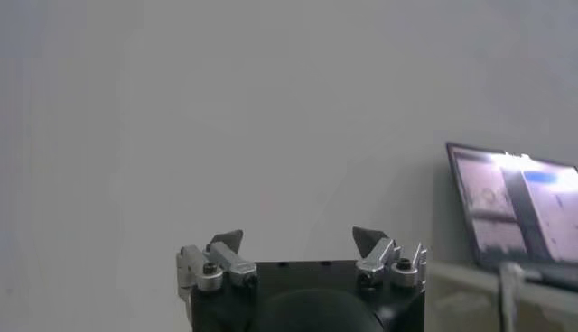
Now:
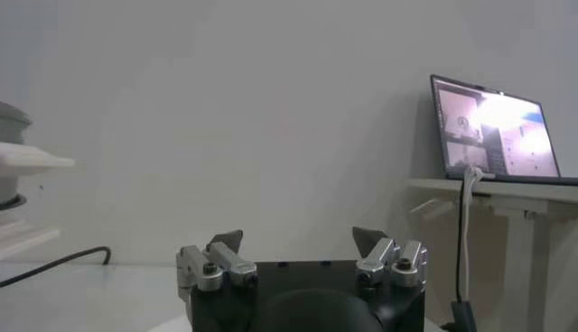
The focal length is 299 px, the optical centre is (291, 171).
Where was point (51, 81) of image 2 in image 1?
[33, 174]
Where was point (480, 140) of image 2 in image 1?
[511, 214]
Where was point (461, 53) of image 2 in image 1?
[476, 117]
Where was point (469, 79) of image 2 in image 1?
[488, 144]
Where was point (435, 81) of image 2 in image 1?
[452, 149]
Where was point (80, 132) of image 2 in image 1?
[59, 227]
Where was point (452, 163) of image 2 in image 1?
[481, 246]
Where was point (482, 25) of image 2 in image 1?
[496, 87]
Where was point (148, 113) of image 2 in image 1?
[134, 202]
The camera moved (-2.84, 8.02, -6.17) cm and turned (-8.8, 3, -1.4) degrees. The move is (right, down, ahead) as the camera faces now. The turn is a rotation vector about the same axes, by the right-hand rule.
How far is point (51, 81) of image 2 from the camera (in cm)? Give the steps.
In image 1: (33, 174)
Lens distortion: small
Without the rotation = (33, 174) rotated by (8.8, -3, 1.4) degrees = (1, 120)
Parallax in x = 1 - 51 = -50 px
Pixels from centre = 1 - 291 = -290 px
Depth = (focal length * move right - pixels from centre * move ahead) / parallax = (299 * (-2.84) - (-290) * (-6.17)) / (-50) = (-849.16 - 1789.3) / (-50) = -2638.46 / (-50) = 52.8 cm
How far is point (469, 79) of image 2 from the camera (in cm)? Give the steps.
In image 1: (488, 144)
Lens distortion: small
Without the rotation = (488, 144) rotated by (8.8, -3, 1.4) degrees = (472, 103)
Parallax in y = 103 - 79 = 24 px
Pixels from centre = 103 - 171 = -68 px
Depth = (focal length * move down - pixels from centre * move ahead) / parallax = (299 * 8.02 - (-68) * (-6.17)) / 24 = (2397.98 - 419.56) / 24 = 1978.42 / 24 = 82.4 cm
